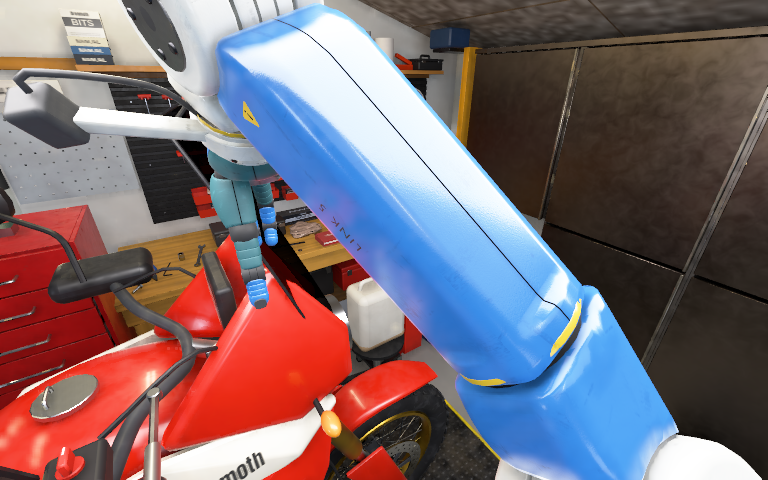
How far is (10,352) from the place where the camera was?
1.106 m

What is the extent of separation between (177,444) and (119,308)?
1201 mm

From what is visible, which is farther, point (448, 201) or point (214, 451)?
point (214, 451)

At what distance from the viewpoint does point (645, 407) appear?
14.3cm

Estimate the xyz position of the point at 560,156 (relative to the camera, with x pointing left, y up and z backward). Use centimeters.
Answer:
(-98.8, 46.7, -186.5)

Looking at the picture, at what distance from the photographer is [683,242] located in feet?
4.917

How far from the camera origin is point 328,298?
0.832 metres

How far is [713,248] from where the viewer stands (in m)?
1.418

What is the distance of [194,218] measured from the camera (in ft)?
6.780

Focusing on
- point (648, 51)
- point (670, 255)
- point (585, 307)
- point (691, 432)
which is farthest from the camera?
point (691, 432)

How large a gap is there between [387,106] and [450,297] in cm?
8.2

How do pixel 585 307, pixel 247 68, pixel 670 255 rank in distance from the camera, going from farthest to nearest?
pixel 670 255 > pixel 585 307 > pixel 247 68

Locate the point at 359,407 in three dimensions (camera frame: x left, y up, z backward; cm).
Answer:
(7.3, -50.0, -99.4)

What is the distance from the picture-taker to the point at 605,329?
0.146 m

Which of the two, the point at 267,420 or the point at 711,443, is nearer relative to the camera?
the point at 711,443

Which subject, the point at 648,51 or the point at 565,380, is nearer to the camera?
the point at 565,380

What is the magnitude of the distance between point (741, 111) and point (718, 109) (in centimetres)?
6.7

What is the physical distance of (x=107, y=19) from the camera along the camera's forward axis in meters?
1.548

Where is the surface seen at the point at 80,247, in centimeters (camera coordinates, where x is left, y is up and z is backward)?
(108.3, -2.7, -118.9)

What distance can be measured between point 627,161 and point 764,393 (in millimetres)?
1123

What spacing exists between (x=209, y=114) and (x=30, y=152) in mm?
2116

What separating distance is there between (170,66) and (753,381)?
2.199 meters

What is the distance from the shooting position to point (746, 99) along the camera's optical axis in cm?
123.9
